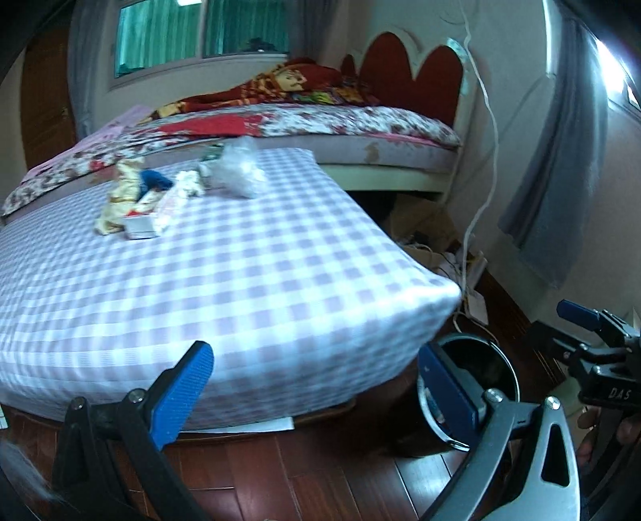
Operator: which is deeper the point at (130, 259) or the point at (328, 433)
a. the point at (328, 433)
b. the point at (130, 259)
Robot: a.
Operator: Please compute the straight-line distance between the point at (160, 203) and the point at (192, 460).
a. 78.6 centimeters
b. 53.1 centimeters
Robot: b.
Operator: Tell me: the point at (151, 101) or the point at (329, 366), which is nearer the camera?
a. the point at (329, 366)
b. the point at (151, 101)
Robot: a.
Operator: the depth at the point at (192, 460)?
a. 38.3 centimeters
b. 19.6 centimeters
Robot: a.
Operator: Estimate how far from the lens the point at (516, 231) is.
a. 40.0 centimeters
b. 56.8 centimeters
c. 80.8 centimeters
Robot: b.
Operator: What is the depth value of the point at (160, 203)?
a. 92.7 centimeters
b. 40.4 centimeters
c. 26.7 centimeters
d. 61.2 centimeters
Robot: c.
